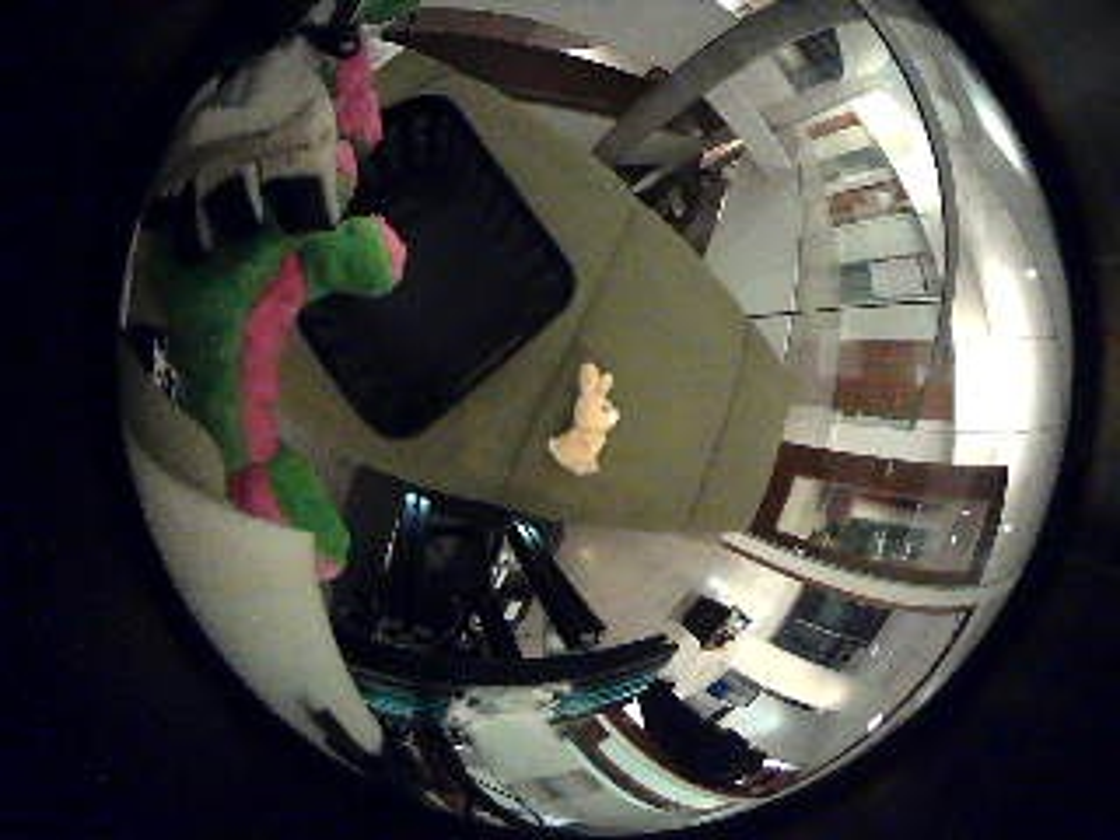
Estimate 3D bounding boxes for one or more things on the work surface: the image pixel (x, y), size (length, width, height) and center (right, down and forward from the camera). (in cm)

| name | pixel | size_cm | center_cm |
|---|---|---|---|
| yellow bunny toy | [579, 449] | [18.7, 7.7, 8.2] | [4.5, -0.2, 47.0] |

